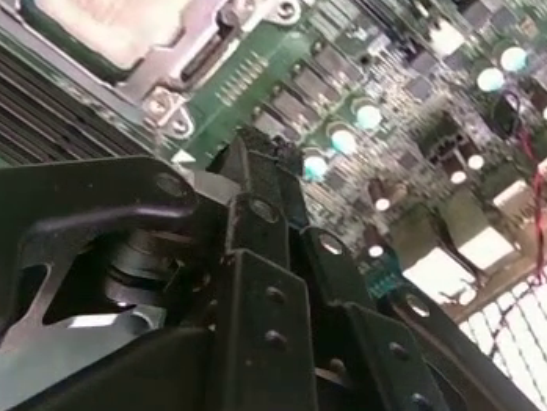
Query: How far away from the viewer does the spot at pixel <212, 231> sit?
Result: 11.5 centimeters
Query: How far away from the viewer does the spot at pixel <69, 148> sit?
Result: 22.8 centimeters
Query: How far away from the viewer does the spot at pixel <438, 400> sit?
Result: 8.7 centimeters
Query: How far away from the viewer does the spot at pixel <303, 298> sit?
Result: 9.6 centimeters
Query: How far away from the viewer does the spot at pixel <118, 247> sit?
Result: 10.5 centimeters
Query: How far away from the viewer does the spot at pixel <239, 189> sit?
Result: 13.2 centimeters
